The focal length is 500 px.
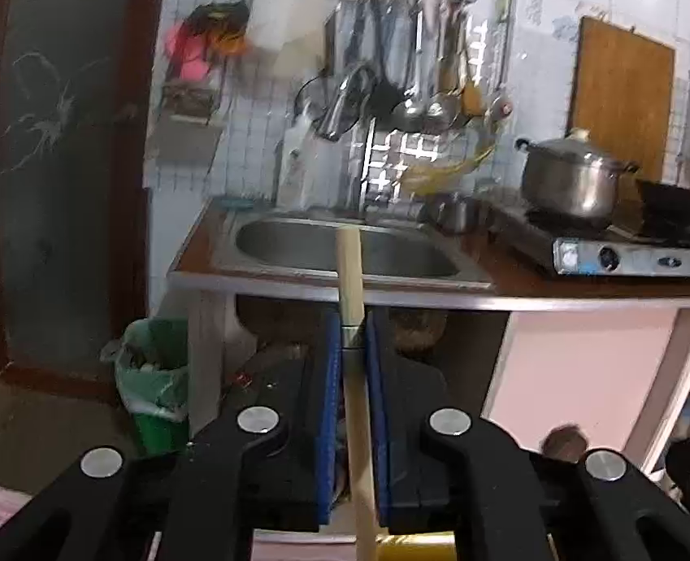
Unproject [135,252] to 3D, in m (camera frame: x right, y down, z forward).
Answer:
(-0.601, -0.066, 1.355)

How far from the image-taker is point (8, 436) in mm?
1224

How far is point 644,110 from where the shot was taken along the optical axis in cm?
138.1

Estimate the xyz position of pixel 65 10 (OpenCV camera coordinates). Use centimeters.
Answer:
(-79.3, -71.6, 109.2)

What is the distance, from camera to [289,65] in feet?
3.656

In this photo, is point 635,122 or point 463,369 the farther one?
point 635,122

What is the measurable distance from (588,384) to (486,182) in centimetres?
64.2

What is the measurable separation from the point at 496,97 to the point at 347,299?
1318 millimetres

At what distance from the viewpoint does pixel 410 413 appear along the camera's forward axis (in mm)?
88

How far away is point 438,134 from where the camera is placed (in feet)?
4.175

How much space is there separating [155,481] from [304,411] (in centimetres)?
2.9

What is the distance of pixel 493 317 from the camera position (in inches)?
37.41

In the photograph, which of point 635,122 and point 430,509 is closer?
point 430,509

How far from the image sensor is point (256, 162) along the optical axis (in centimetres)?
129.3

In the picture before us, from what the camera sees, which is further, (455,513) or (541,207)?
(541,207)

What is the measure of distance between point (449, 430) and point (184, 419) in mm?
1098

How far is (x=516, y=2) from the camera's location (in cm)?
122.4

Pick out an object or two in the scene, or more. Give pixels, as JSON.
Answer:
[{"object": "thin wooden chopstick", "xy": [362, 463]}]
